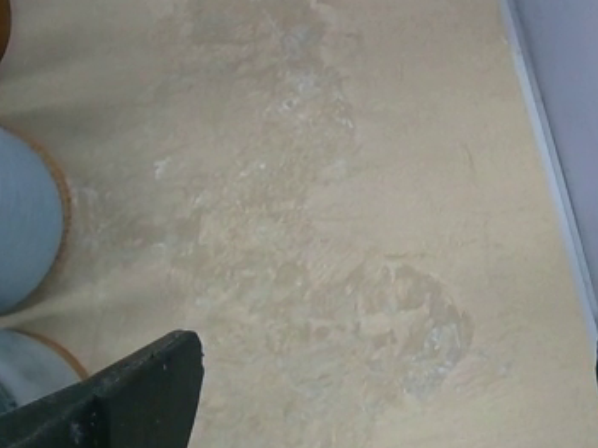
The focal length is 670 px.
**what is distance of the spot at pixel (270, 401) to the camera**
roughly 36.4cm

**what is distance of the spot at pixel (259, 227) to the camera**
roughly 37.8cm

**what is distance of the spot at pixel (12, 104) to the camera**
roughly 38.2cm

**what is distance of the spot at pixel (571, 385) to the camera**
roughly 37.2cm

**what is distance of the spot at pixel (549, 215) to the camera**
roughly 38.8cm

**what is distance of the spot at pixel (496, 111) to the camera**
roughly 39.7cm

